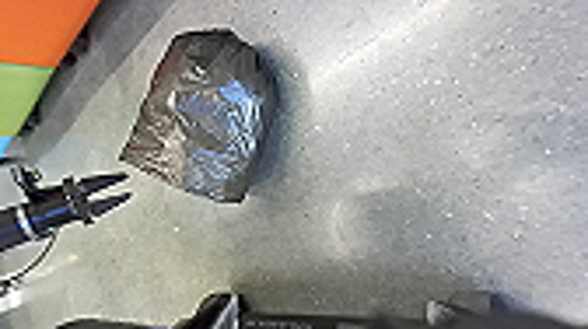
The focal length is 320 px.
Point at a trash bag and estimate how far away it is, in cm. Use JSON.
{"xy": [208, 106], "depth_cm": 58.4}
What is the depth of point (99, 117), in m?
1.182
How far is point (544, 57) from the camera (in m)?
0.442
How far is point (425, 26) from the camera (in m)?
0.525
